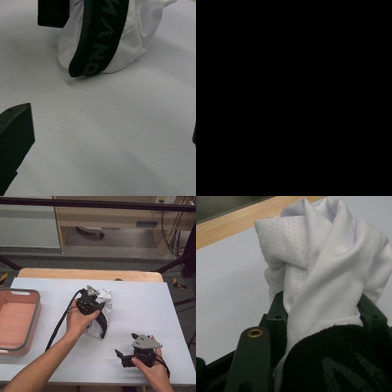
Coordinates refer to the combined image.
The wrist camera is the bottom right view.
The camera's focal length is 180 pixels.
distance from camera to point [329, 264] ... 3 in.
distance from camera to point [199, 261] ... 10 in.
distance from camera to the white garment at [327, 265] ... 3 in.
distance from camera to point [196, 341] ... 7 in.
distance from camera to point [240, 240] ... 11 in.
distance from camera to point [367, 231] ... 3 in.
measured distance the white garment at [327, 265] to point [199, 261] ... 9 in.
